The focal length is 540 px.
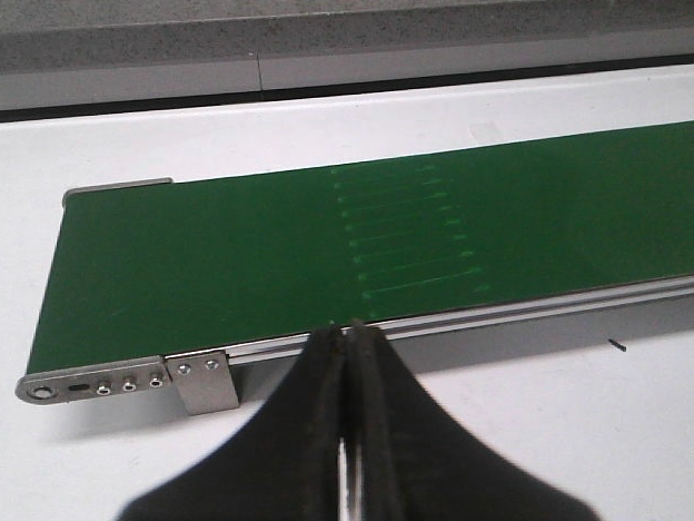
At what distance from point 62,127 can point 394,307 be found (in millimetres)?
436

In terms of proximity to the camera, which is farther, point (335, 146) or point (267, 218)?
point (335, 146)

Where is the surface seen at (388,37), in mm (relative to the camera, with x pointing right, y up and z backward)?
(44, 235, -567)

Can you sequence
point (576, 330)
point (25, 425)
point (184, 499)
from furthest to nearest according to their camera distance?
point (576, 330) > point (25, 425) > point (184, 499)

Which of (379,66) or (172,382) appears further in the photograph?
(379,66)

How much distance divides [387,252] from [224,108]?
324 millimetres

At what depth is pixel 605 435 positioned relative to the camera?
361 millimetres

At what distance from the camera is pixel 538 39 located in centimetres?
59.8

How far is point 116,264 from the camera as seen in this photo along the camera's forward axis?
14.24 inches

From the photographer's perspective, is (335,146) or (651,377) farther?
(335,146)

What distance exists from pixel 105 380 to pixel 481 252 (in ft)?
0.803

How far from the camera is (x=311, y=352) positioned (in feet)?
0.347

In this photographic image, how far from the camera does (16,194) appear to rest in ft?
1.659

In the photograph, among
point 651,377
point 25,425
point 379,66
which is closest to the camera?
point 25,425

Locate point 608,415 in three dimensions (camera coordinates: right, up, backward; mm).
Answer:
(174, -103, -370)

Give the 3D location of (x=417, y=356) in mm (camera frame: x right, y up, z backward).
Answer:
(51, -70, -399)

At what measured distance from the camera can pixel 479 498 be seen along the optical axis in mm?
63

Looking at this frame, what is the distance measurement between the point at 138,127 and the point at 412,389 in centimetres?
55.7

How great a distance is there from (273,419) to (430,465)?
2.4 cm

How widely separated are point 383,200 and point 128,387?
209 mm

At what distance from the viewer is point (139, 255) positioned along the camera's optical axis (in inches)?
14.44

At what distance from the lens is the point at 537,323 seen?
41.8 cm

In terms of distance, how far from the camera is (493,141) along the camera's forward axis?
1.843 feet
